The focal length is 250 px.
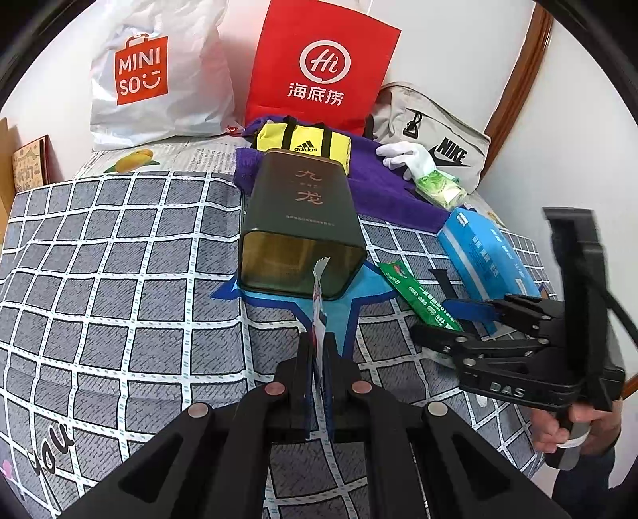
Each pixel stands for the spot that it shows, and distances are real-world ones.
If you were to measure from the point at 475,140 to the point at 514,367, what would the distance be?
0.59 m

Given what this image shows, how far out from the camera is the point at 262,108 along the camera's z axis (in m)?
0.35

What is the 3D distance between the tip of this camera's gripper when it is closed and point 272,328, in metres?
0.04

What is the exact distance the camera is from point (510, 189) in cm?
55.6

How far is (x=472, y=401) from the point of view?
162 millimetres

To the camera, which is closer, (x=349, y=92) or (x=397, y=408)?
(x=397, y=408)

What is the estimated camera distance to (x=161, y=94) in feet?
0.68

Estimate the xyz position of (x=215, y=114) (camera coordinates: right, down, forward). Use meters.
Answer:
(-0.154, -0.252, 0.297)

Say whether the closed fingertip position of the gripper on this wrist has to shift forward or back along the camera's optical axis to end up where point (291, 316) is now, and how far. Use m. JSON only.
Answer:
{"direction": "forward", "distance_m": 0.045}

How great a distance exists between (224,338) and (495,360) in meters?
0.17

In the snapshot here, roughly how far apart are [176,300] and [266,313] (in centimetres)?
6.7

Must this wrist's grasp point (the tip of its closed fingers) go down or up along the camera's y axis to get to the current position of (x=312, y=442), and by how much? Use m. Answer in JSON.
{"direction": "down", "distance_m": 0.063}

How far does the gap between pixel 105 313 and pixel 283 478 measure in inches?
6.35

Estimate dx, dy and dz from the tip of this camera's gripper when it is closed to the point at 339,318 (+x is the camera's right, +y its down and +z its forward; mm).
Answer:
(19, -3, 55)

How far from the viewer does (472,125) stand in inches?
21.33

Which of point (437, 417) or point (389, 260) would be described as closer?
point (437, 417)

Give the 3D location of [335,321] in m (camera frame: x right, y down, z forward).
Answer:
(0.016, 0.033, 0.184)

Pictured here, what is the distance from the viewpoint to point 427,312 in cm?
19.2

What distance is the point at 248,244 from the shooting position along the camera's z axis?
0.14 metres

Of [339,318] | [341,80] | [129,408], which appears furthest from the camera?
[341,80]

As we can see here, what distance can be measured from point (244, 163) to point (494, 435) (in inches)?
13.77

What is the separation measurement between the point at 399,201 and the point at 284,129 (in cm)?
16.3

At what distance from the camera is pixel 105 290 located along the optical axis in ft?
0.45

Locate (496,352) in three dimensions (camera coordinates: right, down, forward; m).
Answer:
(0.113, 0.047, 0.117)

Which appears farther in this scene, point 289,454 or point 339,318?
point 339,318

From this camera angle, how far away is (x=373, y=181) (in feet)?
1.11

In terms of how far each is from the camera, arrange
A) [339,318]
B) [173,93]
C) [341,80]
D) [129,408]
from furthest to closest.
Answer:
1. [341,80]
2. [173,93]
3. [339,318]
4. [129,408]
